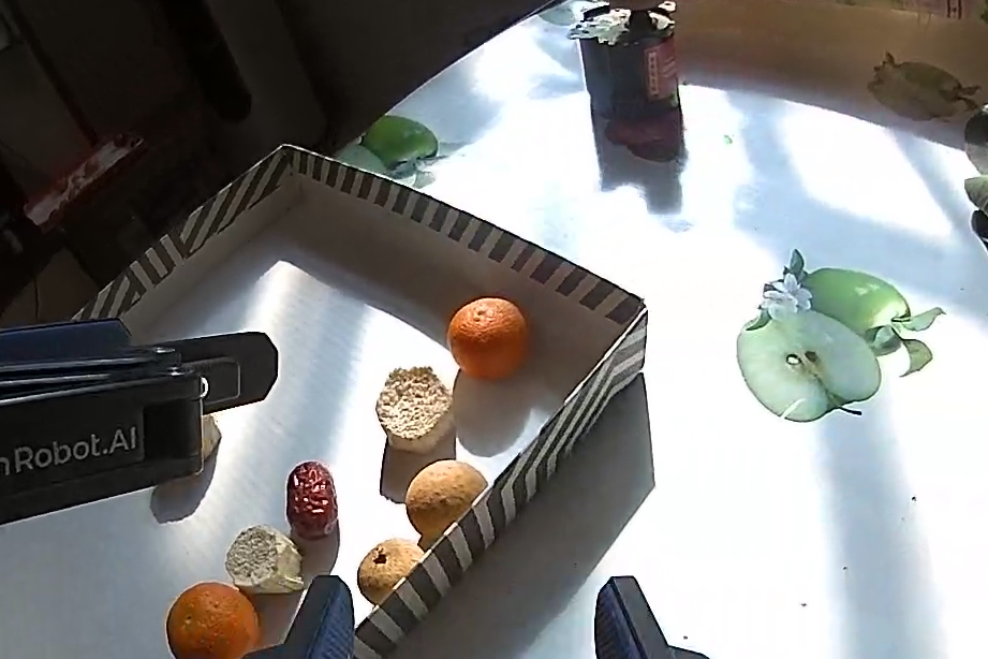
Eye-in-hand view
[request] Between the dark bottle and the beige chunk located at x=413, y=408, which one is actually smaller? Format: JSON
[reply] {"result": "beige chunk"}
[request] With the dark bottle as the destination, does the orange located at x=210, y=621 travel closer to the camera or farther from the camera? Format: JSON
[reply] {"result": "farther"}
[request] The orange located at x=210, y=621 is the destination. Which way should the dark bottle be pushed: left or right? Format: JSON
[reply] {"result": "left"}
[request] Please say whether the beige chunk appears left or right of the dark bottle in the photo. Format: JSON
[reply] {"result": "left"}
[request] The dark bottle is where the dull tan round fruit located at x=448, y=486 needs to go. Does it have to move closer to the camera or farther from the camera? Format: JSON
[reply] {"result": "farther"}
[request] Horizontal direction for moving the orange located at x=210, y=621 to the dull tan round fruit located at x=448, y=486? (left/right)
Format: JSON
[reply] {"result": "right"}
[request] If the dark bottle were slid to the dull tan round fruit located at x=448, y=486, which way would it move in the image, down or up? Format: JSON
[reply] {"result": "down"}
